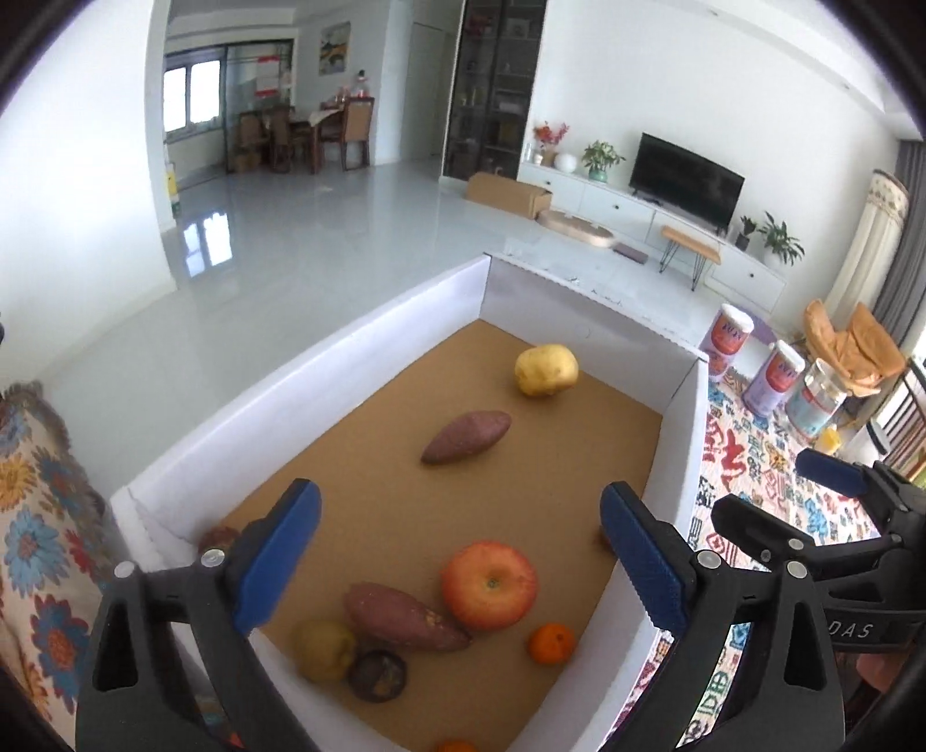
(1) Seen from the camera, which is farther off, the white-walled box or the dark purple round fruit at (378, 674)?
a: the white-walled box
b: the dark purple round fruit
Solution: a
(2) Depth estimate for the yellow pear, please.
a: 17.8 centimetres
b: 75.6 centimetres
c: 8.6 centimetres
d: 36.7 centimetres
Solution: d
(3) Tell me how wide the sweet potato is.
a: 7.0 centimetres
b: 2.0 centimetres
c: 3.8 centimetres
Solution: c
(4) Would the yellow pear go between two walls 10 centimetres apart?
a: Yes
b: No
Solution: a
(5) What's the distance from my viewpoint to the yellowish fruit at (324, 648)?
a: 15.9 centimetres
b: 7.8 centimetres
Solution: a
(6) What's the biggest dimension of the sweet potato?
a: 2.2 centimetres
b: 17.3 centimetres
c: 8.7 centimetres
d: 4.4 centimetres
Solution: c
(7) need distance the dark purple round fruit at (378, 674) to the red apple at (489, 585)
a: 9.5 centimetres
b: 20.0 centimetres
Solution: a
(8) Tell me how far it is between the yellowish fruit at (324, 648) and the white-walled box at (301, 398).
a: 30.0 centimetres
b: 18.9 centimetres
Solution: b
